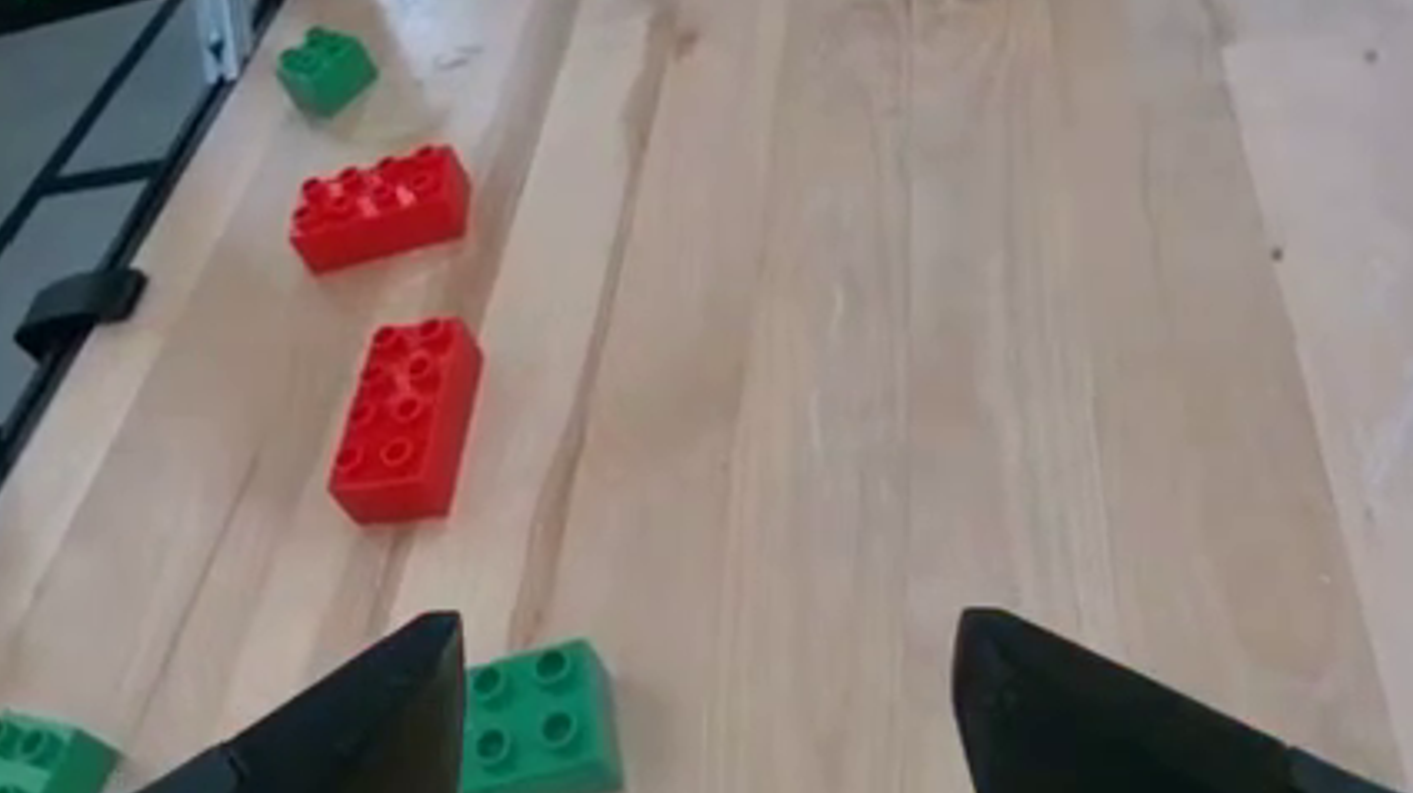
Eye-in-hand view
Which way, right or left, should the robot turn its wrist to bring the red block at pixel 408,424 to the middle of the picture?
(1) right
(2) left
(2)
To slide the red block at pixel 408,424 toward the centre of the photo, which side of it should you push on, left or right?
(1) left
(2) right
(1)
